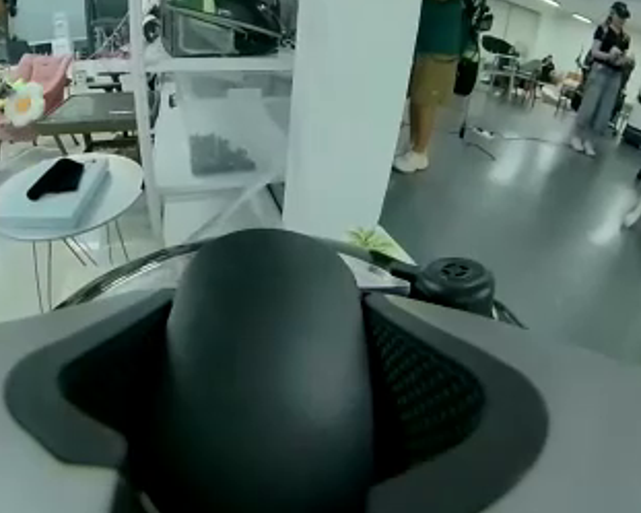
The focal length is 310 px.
Query: How far away does the black lid handle located at <264, 394> sit from the point where this was shot? No need to be exact.
Result: approx. 3 inches
Query: Guess how far the spot at pixel <415, 351> is from the lens. No need to be exact.
Result: approx. 4 inches
Query: How far into the scene is the spot at pixel <382, 120>, counting from the camera? No need to be exact.
Result: approx. 31 inches
Query: Can you tell me which is farther away, the spot at pixel <46, 75> or the spot at pixel <301, 411>?
Result: the spot at pixel <46, 75>
Query: Length of the straight line joining the black lid handle located at <264, 394> and the spot at pixel <46, 75>? No need to be exact.
Result: approx. 133 inches
Query: Depth estimate for the spot at pixel <320, 380>, please. No need to be exact.
Result: approx. 4 inches
Query: Can you measure the spot at pixel <297, 419> to the spot at pixel <452, 139>? No need to be exact.
Result: approx. 126 inches
Query: So how far away from us is the spot at pixel <452, 139> in this picture? No need to be exact.
Result: approx. 110 inches
